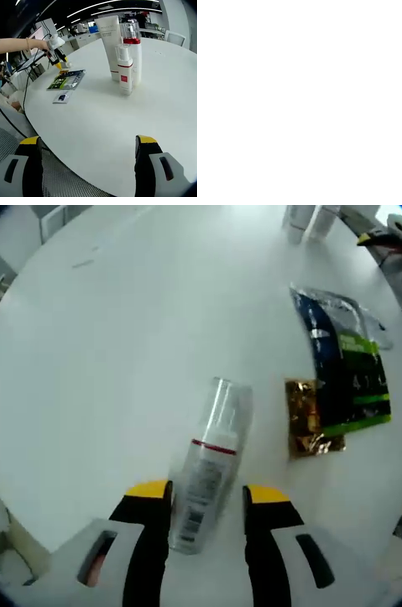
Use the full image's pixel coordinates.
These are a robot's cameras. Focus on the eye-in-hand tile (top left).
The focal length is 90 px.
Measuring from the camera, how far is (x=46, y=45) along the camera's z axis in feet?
1.088

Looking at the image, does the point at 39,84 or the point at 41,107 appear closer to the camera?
the point at 41,107

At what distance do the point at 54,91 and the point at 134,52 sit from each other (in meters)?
0.303

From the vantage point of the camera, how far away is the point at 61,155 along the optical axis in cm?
14.0

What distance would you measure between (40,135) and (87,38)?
291.6cm

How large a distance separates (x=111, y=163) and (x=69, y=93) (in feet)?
0.771

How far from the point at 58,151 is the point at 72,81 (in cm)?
24.8

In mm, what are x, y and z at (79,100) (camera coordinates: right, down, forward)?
(-54, 4, 243)

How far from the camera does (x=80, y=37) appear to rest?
232.8 centimetres

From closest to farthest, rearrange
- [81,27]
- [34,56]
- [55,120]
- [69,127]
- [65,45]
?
[69,127], [55,120], [34,56], [65,45], [81,27]

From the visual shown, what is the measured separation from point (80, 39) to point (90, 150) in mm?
3126

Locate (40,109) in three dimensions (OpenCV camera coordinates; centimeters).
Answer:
(-20.3, 3.9, 25.5)

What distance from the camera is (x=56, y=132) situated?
18.2cm

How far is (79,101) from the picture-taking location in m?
0.239

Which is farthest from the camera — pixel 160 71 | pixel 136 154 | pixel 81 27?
pixel 81 27

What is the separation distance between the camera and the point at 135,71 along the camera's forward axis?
0.194 meters

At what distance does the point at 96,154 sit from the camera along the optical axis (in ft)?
0.442

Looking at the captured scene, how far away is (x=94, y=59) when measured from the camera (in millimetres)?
433

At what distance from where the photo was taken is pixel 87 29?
3665 millimetres

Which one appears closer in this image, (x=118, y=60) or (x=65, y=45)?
(x=118, y=60)

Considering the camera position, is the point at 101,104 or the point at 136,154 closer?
the point at 136,154

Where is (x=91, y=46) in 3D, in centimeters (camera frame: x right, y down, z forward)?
(-4.9, -46.7, 68.8)

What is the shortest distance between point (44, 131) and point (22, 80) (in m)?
1.752
